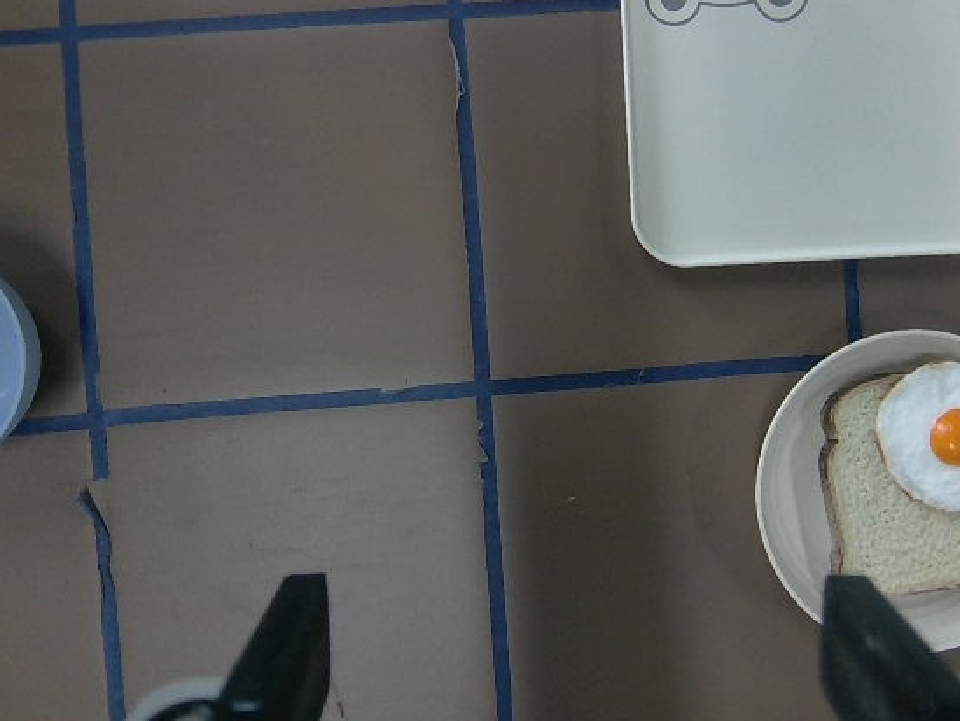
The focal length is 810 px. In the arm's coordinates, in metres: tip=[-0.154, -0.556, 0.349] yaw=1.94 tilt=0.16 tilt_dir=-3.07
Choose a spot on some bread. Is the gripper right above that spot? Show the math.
Bread: pixel (915, 546)
Going straight down, the gripper lands at: (504, 419)
Offset right in the image ≈ 0.253 m
Offset up in the image ≈ -0.083 m
Image right, in the arm's axes = (cos(yaw), sin(yaw)) = (cos(1.94), sin(1.94)) = (-0.361, 0.933)
Image up, in the arm's axes = (-sin(yaw), cos(yaw)) = (-0.933, -0.361)
Move = offset right × image right + offset up × image up = 0.253 × (-0.361, 0.933) + (-0.083) × (-0.933, -0.361) = (-0.014, 0.266) m
Goal = tip + move = (-0.154, -0.556) + (-0.014, 0.266) = (-0.168, -0.290) m
Length of the move = √((-0.014)² + 0.266²) = 0.266 m
Lined up (within 0.02 m)? 0.266 ≥ 0.02, so no
